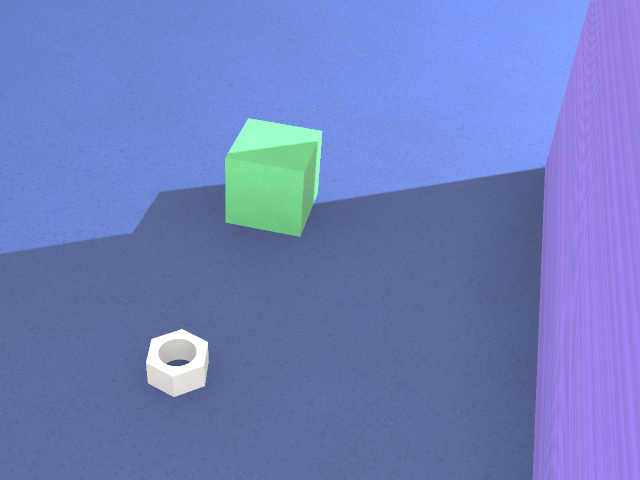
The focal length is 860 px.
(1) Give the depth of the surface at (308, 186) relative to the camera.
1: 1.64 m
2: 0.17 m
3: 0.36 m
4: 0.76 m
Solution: 3
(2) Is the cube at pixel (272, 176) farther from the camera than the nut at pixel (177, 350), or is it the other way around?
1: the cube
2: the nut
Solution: 1
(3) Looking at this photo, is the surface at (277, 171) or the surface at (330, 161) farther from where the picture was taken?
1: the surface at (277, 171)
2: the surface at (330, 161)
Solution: 2
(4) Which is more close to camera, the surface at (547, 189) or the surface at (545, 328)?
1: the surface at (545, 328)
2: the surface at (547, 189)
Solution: 1
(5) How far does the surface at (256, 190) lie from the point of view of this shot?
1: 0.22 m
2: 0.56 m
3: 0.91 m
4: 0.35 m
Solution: 4
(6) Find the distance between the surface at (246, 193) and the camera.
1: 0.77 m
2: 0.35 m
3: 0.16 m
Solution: 2
